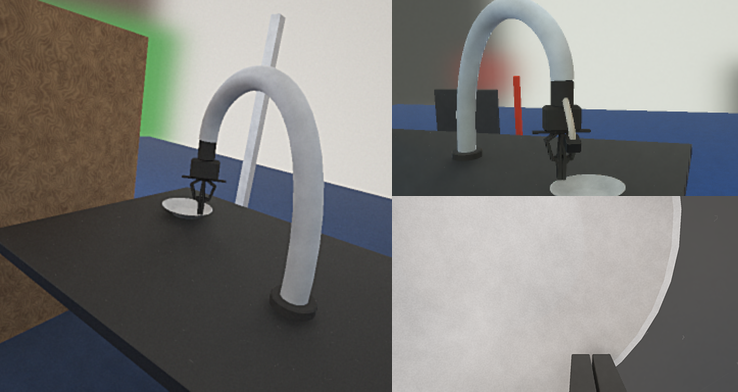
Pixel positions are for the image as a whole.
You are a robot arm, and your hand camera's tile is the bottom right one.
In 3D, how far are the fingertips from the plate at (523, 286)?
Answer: around 53 mm
